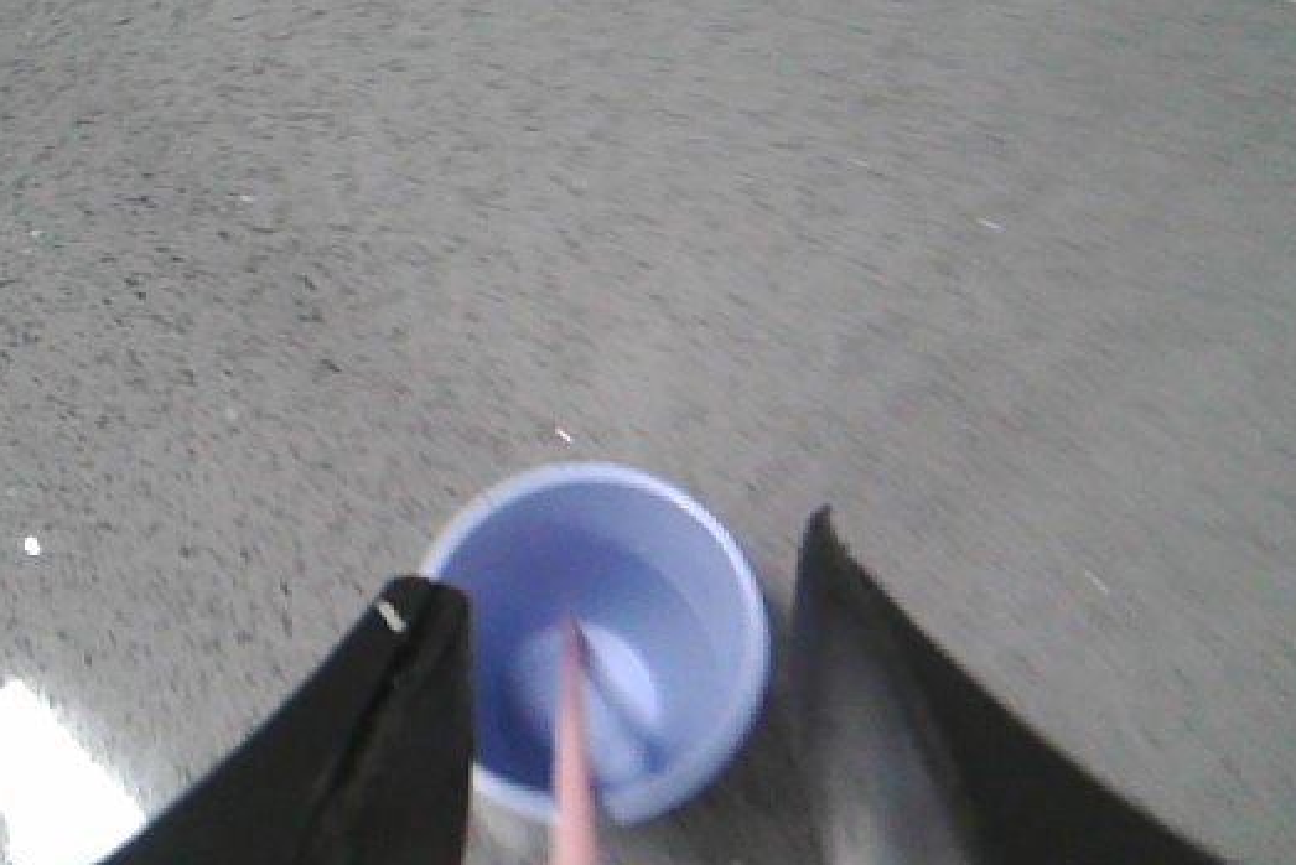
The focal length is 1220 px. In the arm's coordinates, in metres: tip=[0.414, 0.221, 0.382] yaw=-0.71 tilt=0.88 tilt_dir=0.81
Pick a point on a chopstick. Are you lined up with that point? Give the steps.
Chopstick: pixel (573, 774)
Going straight down, the gripper lands at: (597, 820)
Gap right in the picture: about -0.003 m
Gap up in the picture: about 0.010 m
Picture right, in the arm's axes = (cos(yaw), sin(yaw)) = (cos(-0.71), sin(-0.71)) = (0.758, -0.652)
Picture up, in the arm's axes = (-sin(yaw), cos(yaw)) = (0.652, 0.758)
Move = gap right * picture right + gap up * picture up = -0.003 * (0.758, -0.652) + 0.010 * (0.652, 0.758) = (0.004, 0.010) m
New position = tip + move = (0.414, 0.221) + (0.004, 0.010) = (0.418, 0.231) m
Distance to move = sqrt(0.004^2 + 0.010^2) = 0.011 m
Lined up (within 0.02 m)? 0.011 < 0.02, so yes
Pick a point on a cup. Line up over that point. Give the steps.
Cup: pixel (692, 546)
Going straight down, the gripper lands at: (597, 820)
Gap right in the picture: about 0.025 m
Gap up in the picture: about 0.068 m
Picture right, in the arm's axes = (cos(yaw), sin(yaw)) = (cos(-0.71), sin(-0.71)) = (0.758, -0.652)
Picture up, in the arm's axes = (-sin(yaw), cos(yaw)) = (0.652, 0.758)
Move = gap right * picture right + gap up * picture up = 0.025 * (0.758, -0.652) + 0.068 * (0.652, 0.758) = (0.063, 0.035) m
New position = tip + move = (0.414, 0.221) + (0.063, 0.035) = (0.477, 0.256) m
Distance to move = sqrt(0.063^2 + 0.035^2) = 0.072 m
Lined up to begin with (within 0.02 m)? 0.072 >= 0.02, so no
